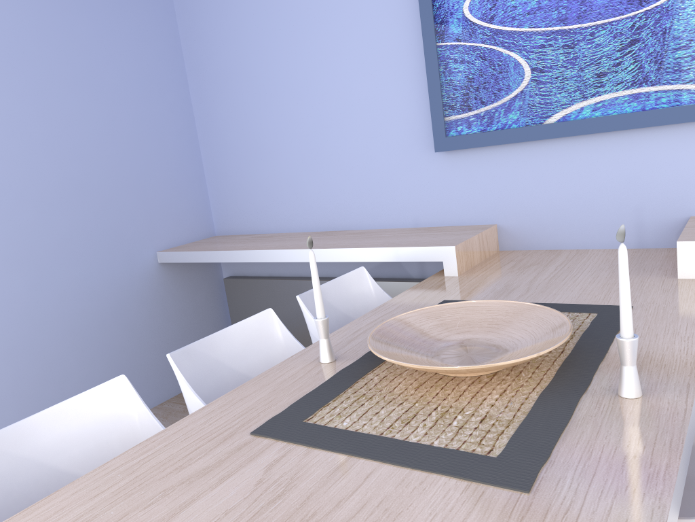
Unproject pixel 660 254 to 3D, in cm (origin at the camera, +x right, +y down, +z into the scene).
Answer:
(118, -2, 227)

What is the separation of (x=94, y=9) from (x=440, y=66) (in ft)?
5.98

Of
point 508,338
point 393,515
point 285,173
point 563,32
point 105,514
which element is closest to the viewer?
point 393,515

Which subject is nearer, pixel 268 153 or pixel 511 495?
pixel 511 495

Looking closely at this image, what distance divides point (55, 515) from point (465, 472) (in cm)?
72

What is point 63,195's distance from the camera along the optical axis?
295 centimetres

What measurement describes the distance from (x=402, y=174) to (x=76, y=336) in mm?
1805

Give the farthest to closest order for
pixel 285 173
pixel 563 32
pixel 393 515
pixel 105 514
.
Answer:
pixel 285 173 > pixel 563 32 > pixel 105 514 > pixel 393 515

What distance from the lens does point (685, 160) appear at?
2252 mm

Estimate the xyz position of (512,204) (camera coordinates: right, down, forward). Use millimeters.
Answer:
(731, -248, 2660)

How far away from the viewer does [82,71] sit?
3.03 m

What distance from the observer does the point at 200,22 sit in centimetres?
342

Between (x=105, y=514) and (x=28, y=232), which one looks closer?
(x=105, y=514)

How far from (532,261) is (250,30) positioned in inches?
76.7

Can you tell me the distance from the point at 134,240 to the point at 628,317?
2.72m

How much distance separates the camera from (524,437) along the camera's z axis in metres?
1.10

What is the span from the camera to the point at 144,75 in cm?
334

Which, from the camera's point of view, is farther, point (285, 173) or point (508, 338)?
point (285, 173)

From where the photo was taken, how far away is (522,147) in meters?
2.58

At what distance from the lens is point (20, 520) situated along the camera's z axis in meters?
1.07

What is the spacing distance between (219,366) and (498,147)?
5.08 feet

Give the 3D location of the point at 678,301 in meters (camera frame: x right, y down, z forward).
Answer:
(0.95, 0.12, 1.72)

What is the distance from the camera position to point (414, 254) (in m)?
2.46
